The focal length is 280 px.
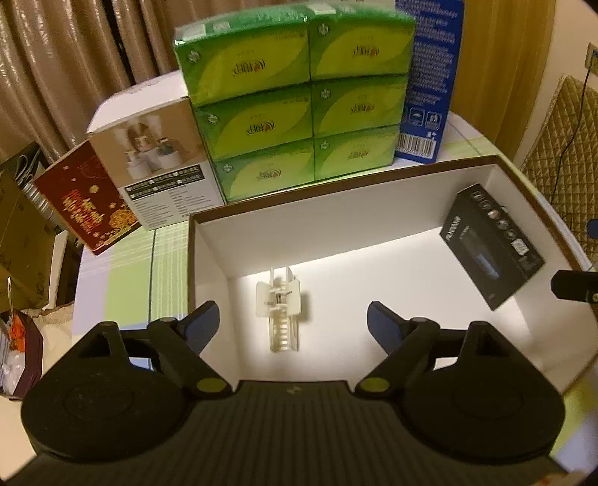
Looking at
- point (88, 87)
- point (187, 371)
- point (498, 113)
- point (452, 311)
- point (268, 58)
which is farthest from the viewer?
point (88, 87)

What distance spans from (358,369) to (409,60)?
35.9 centimetres

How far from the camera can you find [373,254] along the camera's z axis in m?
0.324

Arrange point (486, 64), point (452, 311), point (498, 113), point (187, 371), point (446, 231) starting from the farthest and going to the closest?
point (498, 113), point (486, 64), point (446, 231), point (452, 311), point (187, 371)

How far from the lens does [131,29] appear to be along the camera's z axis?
70.4cm

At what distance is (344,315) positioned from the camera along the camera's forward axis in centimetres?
28.5

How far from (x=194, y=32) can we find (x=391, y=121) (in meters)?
0.277

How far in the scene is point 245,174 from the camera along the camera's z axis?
0.363 meters

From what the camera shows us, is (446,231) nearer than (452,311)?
No

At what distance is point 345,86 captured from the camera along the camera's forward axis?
0.952ft

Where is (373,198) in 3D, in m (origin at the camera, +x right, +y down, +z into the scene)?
(0.079, -0.038, 0.262)

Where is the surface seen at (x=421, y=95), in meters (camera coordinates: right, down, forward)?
(0.185, -0.204, 0.330)

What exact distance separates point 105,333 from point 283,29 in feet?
0.920

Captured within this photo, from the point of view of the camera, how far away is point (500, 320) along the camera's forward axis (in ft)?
0.825

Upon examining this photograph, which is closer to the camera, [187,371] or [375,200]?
[187,371]

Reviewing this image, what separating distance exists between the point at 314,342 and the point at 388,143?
29.6cm

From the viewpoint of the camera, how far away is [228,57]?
22.7 centimetres

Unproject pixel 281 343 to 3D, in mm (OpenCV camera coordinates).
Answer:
(-12, 106, 265)

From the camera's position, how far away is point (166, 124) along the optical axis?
0.266 metres

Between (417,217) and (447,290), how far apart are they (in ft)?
0.309

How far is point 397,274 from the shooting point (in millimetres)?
306

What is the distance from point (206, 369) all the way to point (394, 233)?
0.294 metres

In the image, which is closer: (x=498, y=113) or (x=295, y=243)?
(x=295, y=243)
